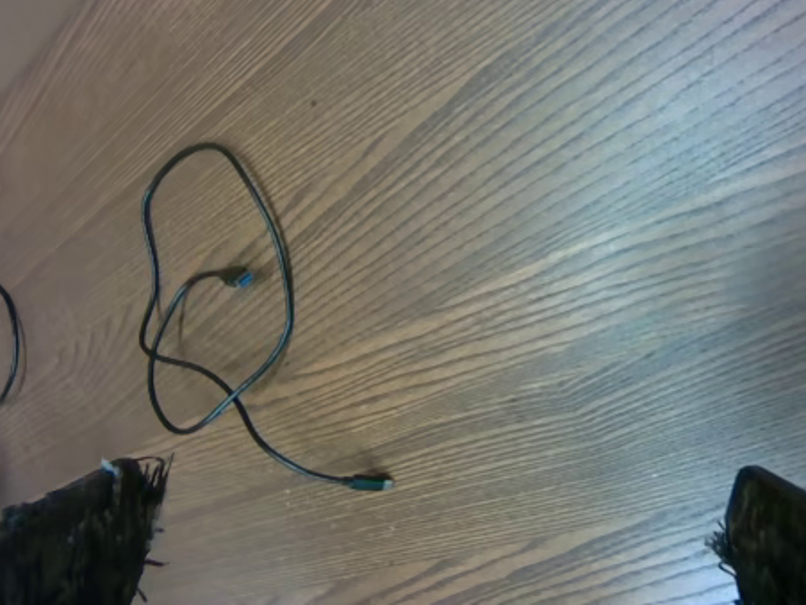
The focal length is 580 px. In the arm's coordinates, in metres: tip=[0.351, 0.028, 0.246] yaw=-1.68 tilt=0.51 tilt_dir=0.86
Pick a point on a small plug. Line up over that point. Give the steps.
Small plug: at (366, 482)
Going straight down, the gripper lands at: (643, 285)
Error right in the image ≈ -0.188 m
Error up in the image ≈ -0.160 m
Image right, in the arm's axes = (cos(yaw), sin(yaw)) = (cos(-1.68), sin(-1.68)) = (-0.109, -0.994)
Image up, in the arm's axes = (-sin(yaw), cos(yaw)) = (0.994, -0.109)
Move = error right × image right + error up × image up = -0.188 × (-0.109, -0.994) + (-0.160) × (0.994, -0.109) = (-0.139, 0.204) m
Goal = tip + move = (0.351, 0.028) + (-0.139, 0.204) = (0.212, 0.232) m
Length of the move = √((-0.139)² + 0.204²) = 0.247 m
Lined up to begin with (within 0.02 m)? 0.247 ≥ 0.02, so no
